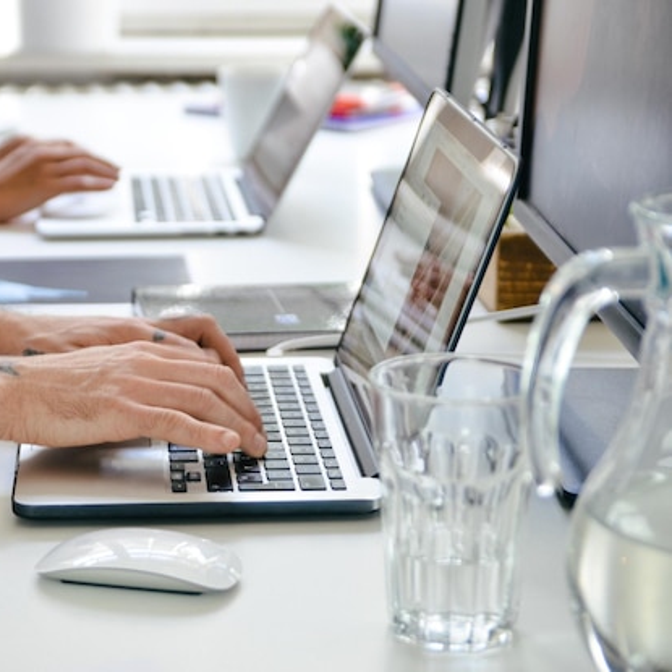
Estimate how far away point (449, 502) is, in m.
1.282
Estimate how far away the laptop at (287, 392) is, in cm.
147.8
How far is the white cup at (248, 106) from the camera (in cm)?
248.1
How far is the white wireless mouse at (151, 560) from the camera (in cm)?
134.7
